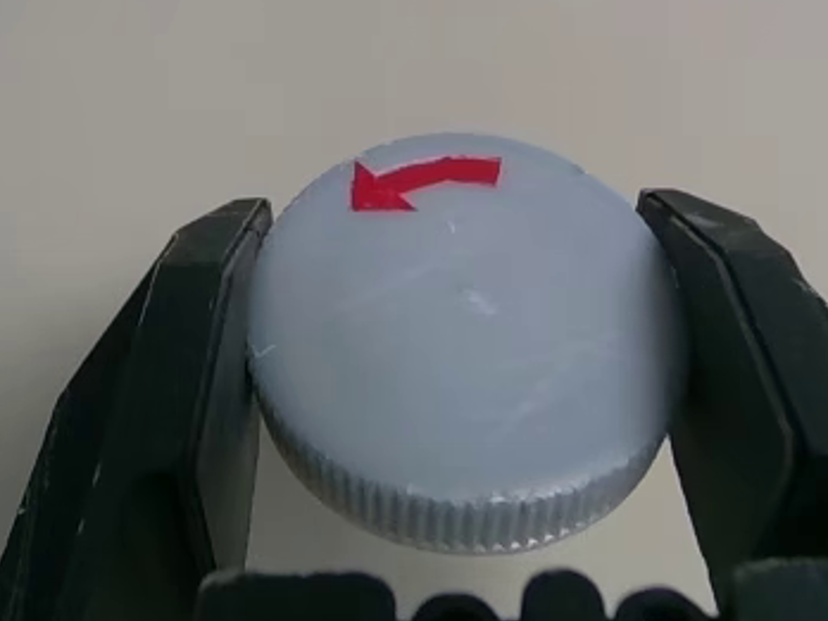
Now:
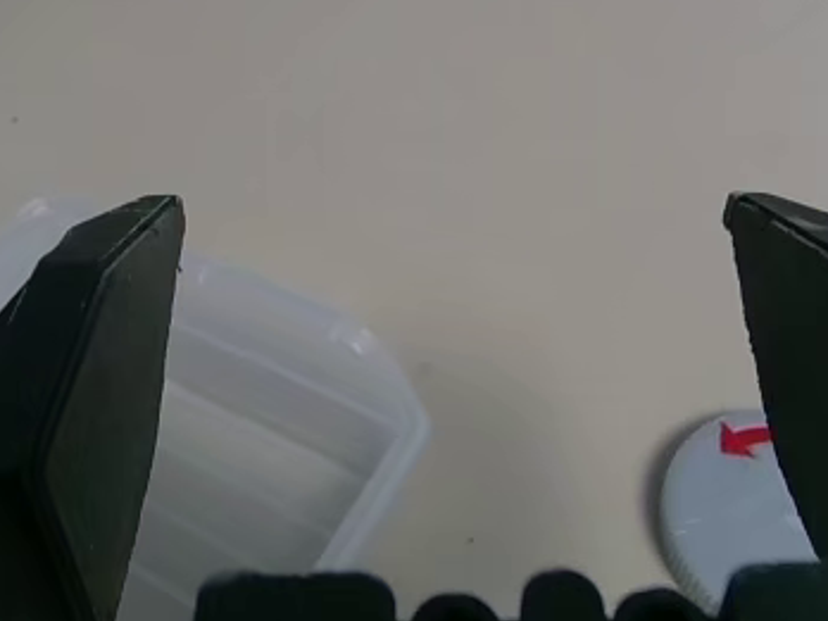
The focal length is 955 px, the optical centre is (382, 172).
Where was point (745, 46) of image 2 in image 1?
[392, 20]
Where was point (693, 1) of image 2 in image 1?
out of view
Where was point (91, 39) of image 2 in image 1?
out of view
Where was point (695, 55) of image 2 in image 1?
[337, 39]
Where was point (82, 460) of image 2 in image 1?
on the gripper
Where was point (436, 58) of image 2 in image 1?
[27, 82]
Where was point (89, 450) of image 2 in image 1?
on the gripper
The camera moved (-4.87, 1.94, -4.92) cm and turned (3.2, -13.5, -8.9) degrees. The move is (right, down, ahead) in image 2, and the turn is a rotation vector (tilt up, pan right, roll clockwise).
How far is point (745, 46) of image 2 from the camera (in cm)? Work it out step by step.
Same point in image 1: (392, 20)
Lens distortion: small
Corrected for the turn = (392, 20) rotated by (-3.2, 13.5, 8.9) degrees = (640, 91)
Parallax in x = 640 - 745 = -105 px
Pixels from centre = 640 - 382 = 258 px
Depth = (focal length · move right - pixels from centre · move ahead) / parallax = (955 · (-4.87) - 258 · (-4.92)) / (-105) = (-4650.85 - (-1269.36)) / (-105) = -3381.49 / (-105) = 32.2 cm
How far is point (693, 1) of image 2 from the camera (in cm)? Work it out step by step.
Same point in image 1: out of view, so can't triangulate
Estimated depth ≈ 33.8 cm
